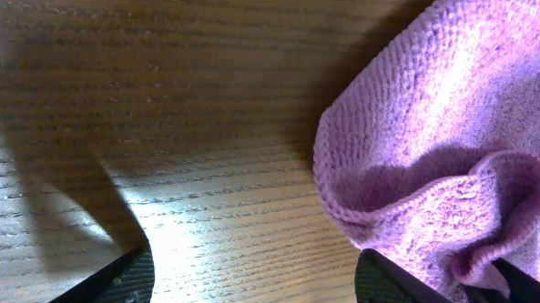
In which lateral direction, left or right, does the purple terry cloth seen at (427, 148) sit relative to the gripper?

Should be right.

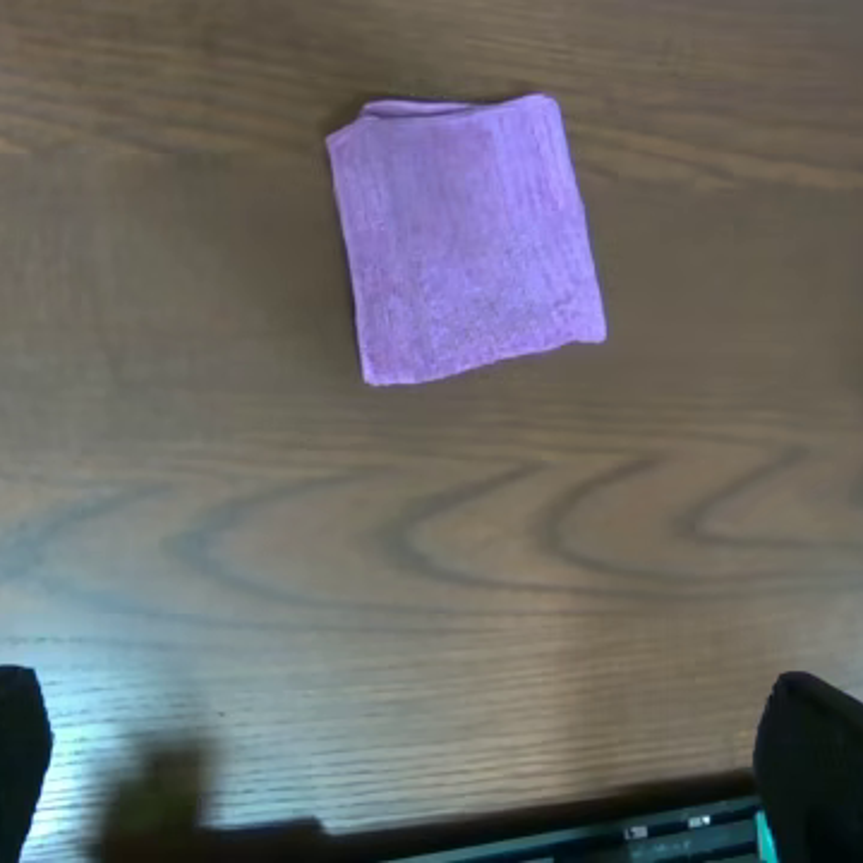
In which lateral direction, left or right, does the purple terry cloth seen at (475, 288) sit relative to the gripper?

Should be right.

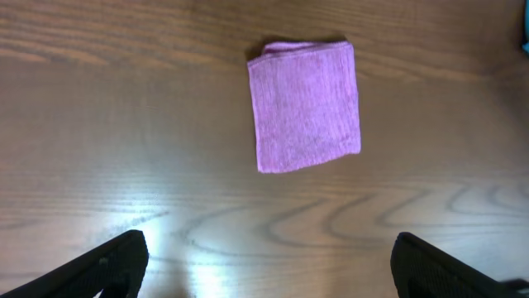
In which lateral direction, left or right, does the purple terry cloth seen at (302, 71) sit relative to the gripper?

Should be right.

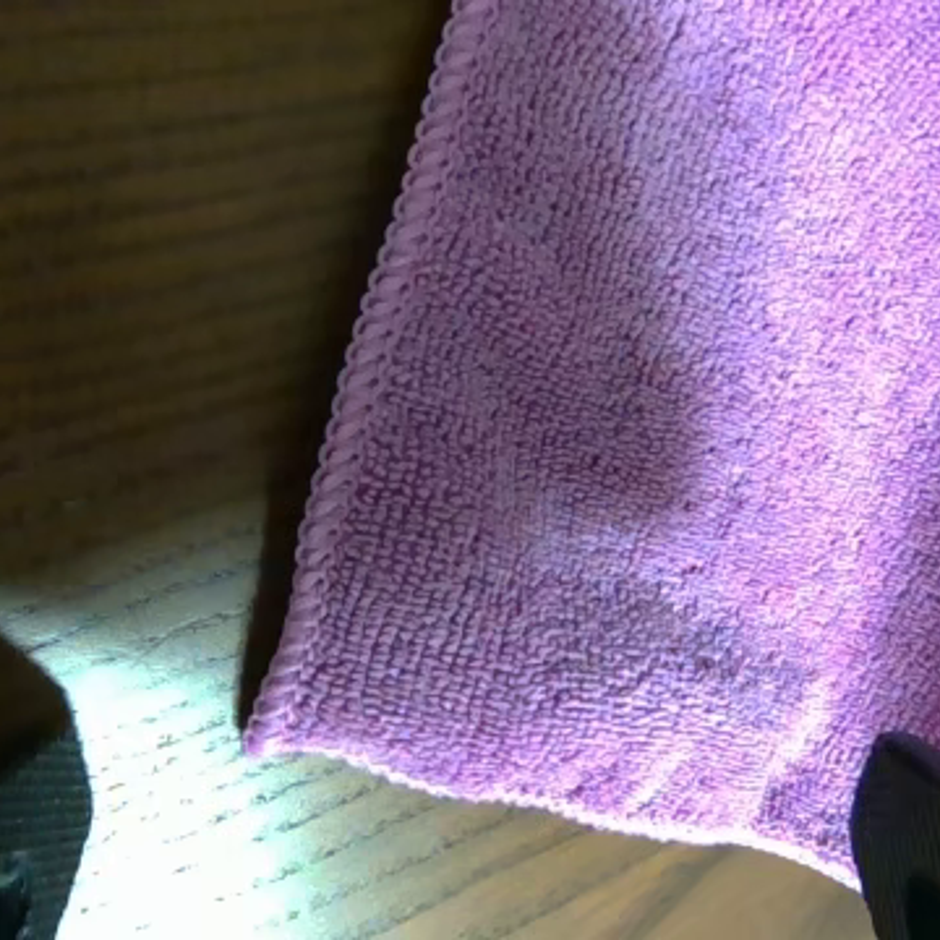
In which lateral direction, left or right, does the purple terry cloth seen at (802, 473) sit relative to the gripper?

Should be right.

